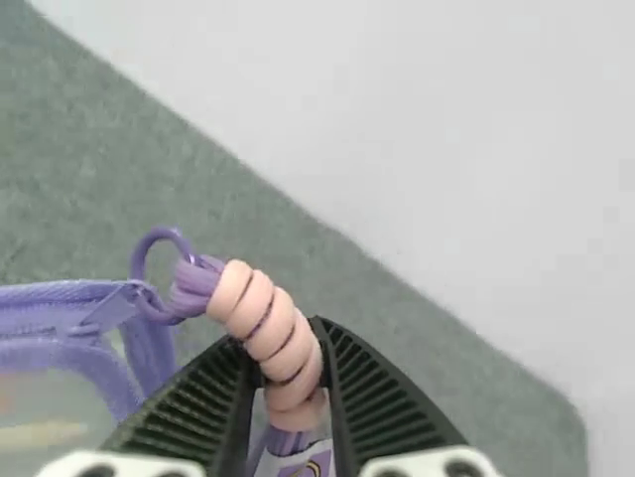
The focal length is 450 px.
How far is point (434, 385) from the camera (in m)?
0.481
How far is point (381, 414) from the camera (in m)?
0.089
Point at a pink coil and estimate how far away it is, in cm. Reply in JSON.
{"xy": [259, 313], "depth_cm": 10.0}
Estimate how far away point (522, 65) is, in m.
0.386
